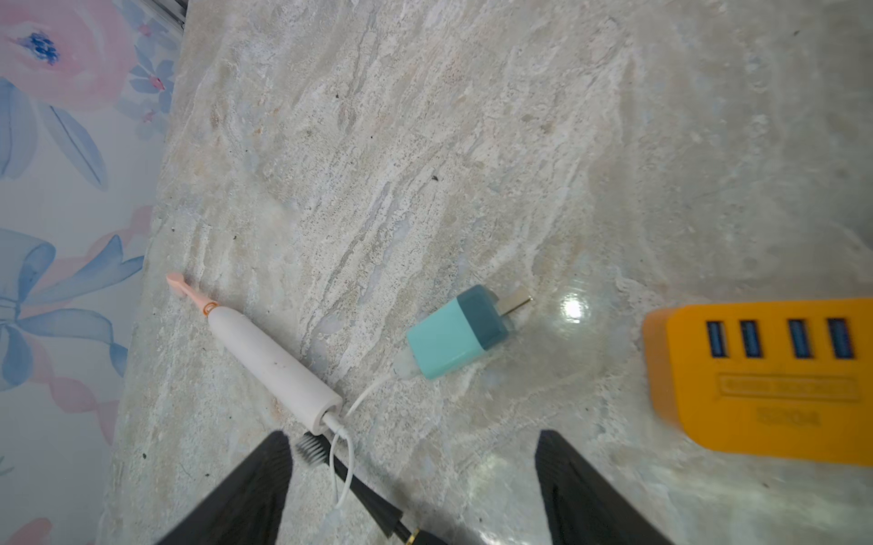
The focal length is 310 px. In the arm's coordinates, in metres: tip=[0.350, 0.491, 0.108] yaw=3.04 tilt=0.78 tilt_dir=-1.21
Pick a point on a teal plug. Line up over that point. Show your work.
Teal plug: pixel (454, 335)
Spot straight below the gripper: (480, 403)
Offset right in the picture ≈ -0.002 m
Offset up in the picture ≈ 0.034 m
Picture right, in the arm's axes = (cos(yaw), sin(yaw)) = (cos(3.04), sin(3.04)) = (-0.995, 0.101)
Picture up, in the arm's axes = (-sin(yaw), cos(yaw)) = (-0.101, -0.995)
Move = offset right × picture right + offset up × picture up = -0.002 × (-0.995, 0.101) + 0.034 × (-0.101, -0.995) = (-0.001, -0.034) m
New position = tip + move = (0.350, 0.491) + (-0.001, -0.034) = (0.349, 0.457) m
Length of the move = √((-0.001)² + (-0.034)²) = 0.034 m
Lined up already (within 0.02 m)? 0.034 ≥ 0.02, so no
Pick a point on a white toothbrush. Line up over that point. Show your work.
White toothbrush: pixel (274, 364)
Spot straight below the gripper: (480, 403)
Offset right in the picture ≈ -0.132 m
Offset up in the picture ≈ 0.018 m
Picture right, in the arm's axes = (cos(yaw), sin(yaw)) = (cos(3.04), sin(3.04)) = (-0.995, 0.101)
Picture up, in the arm's axes = (-sin(yaw), cos(yaw)) = (-0.101, -0.995)
Move = offset right × picture right + offset up × picture up = -0.132 × (-0.995, 0.101) + 0.018 × (-0.101, -0.995) = (0.130, -0.031) m
New position = tip + move = (0.350, 0.491) + (0.130, -0.031) = (0.480, 0.460) m
Length of the move = √(0.130² + (-0.031)²) = 0.134 m
Lined up already (within 0.02 m)? 0.134 ≥ 0.02, so no
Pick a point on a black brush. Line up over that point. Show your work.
Black brush: pixel (359, 491)
Spot straight below the gripper: (480, 403)
Offset right in the picture ≈ -0.068 m
Offset up in the picture ≈ -0.046 m
Picture right, in the arm's axes = (cos(yaw), sin(yaw)) = (cos(3.04), sin(3.04)) = (-0.995, 0.101)
Picture up, in the arm's axes = (-sin(yaw), cos(yaw)) = (-0.101, -0.995)
Move = offset right × picture right + offset up × picture up = -0.068 × (-0.995, 0.101) + (-0.046) × (-0.101, -0.995) = (0.072, 0.039) m
New position = tip + move = (0.350, 0.491) + (0.072, 0.039) = (0.422, 0.530) m
Length of the move = √(0.072² + 0.039²) = 0.082 m
Lined up already (within 0.02 m)? 0.082 ≥ 0.02, so no
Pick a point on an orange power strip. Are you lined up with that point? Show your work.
Orange power strip: pixel (765, 377)
Spot straight below the gripper: (480, 403)
Offset right in the picture ≈ 0.107 m
Offset up in the picture ≈ 0.020 m
Picture right, in the arm's axes = (cos(yaw), sin(yaw)) = (cos(3.04), sin(3.04)) = (-0.995, 0.101)
Picture up, in the arm's axes = (-sin(yaw), cos(yaw)) = (-0.101, -0.995)
Move = offset right × picture right + offset up × picture up = 0.107 × (-0.995, 0.101) + 0.020 × (-0.101, -0.995) = (-0.108, -0.009) m
New position = tip + move = (0.350, 0.491) + (-0.108, -0.009) = (0.242, 0.482) m
Length of the move = √((-0.108)² + (-0.009)²) = 0.108 m
Lined up (within 0.02 m)? 0.108 ≥ 0.02, so no
